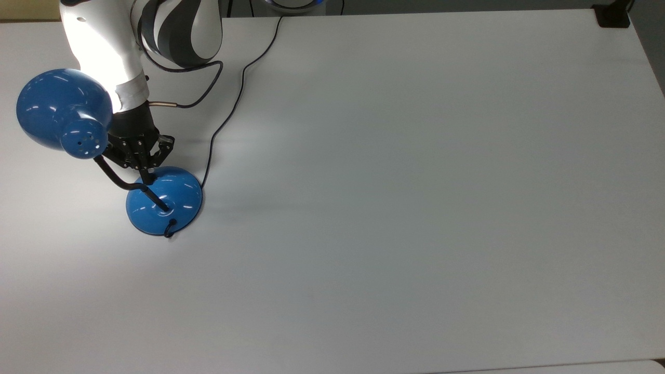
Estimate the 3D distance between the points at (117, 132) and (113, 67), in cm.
12.0
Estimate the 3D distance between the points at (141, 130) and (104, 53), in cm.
14.5
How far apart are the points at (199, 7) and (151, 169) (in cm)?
32.5
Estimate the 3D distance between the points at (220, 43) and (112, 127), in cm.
21.9
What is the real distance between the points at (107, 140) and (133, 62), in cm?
16.7
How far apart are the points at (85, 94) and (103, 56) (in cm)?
7.5
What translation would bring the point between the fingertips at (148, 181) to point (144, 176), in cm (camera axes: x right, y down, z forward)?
0.1, -0.7, -2.2
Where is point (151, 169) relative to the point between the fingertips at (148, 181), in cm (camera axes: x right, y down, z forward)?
1.5, -2.0, -2.4
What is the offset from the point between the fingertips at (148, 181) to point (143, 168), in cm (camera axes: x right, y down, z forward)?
0.1, -2.2, -2.7
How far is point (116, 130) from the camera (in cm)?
73.7
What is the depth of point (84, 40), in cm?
62.3
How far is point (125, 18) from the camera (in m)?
0.646
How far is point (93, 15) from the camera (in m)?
0.607
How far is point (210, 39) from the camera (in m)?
0.676
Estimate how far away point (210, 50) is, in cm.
68.6
